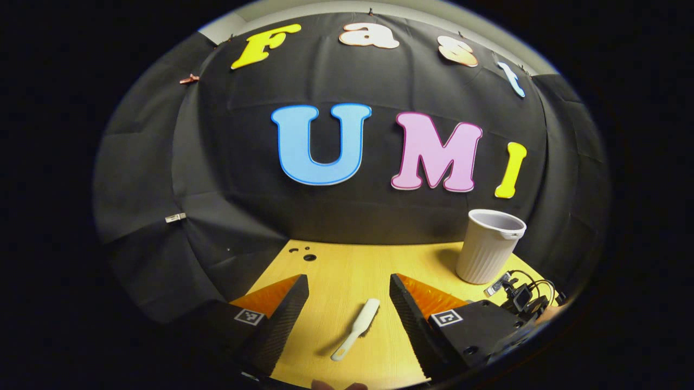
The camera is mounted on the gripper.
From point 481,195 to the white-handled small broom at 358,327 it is sixty-six centimetres.
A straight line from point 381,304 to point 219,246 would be sixty-eight centimetres long.
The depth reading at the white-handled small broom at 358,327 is twenty-eight centimetres.
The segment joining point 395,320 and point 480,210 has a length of forty-nine centimetres.
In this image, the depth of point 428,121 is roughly forty-four centimetres.
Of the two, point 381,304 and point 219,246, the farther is point 219,246.
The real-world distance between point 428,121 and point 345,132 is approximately twenty-six centimetres.
